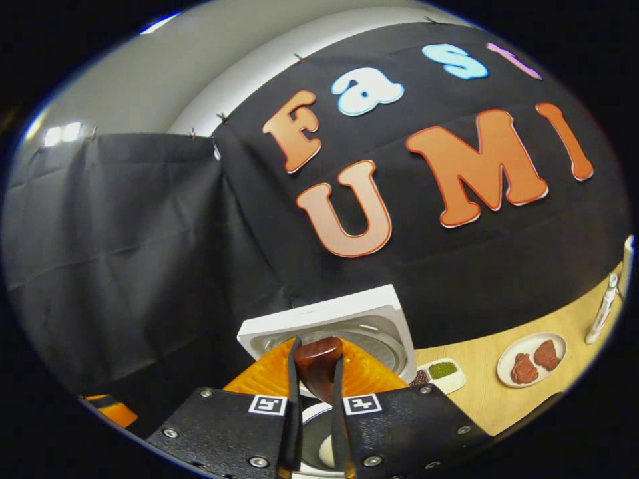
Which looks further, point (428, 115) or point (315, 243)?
point (315, 243)

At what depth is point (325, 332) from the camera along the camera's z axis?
0.782 ft

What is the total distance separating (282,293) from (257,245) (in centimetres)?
25.7

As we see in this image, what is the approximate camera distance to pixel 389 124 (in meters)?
0.511

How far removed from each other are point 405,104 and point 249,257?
0.811 meters

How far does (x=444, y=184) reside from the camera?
0.495 meters

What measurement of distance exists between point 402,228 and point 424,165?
0.717 feet

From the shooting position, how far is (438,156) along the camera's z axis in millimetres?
479

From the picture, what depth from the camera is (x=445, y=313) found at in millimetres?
590

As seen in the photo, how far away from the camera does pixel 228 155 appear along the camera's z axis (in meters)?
0.767

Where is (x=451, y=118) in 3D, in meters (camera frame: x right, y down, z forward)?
(0.374, -0.389, 0.416)

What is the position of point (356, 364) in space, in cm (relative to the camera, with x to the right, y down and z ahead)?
(2.1, 7.6, 9.6)

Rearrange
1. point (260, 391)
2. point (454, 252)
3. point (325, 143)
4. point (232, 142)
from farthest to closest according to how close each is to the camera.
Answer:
point (232, 142), point (325, 143), point (454, 252), point (260, 391)

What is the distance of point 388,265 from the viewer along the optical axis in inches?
25.80

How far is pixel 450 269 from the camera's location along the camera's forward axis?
0.552 meters

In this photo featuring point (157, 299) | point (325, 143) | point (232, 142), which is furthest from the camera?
point (232, 142)

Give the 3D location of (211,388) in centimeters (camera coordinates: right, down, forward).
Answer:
(-4.4, 7.0, 5.8)

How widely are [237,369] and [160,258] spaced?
0.506 meters

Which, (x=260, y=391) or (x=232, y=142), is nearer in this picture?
(x=260, y=391)

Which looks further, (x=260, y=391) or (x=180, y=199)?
(x=180, y=199)

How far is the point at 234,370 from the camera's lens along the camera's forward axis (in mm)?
572

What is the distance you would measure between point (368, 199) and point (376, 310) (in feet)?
1.546

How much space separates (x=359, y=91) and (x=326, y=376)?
2.423 feet
